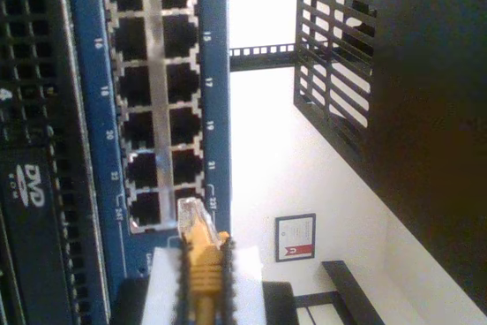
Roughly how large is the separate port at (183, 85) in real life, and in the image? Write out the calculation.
Real size ≈ 1.2 cm
Edge pixels: (182, 64), (184, 101)
Size in the image = √((184 - 182)² + (101 - 64)²) = 37 px
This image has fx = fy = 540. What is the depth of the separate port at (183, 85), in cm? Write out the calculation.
Distance from the camera = focal length × real size / size in the image = 540 × 1.2 / 37 = 17.5 cm
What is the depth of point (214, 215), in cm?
18.4
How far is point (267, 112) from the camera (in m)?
4.227
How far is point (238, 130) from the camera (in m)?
4.253
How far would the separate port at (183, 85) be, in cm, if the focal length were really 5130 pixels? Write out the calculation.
Distance from the camera = focal length × real size / size in the image = 5130 × 1.2 / 37 = 166.4 cm
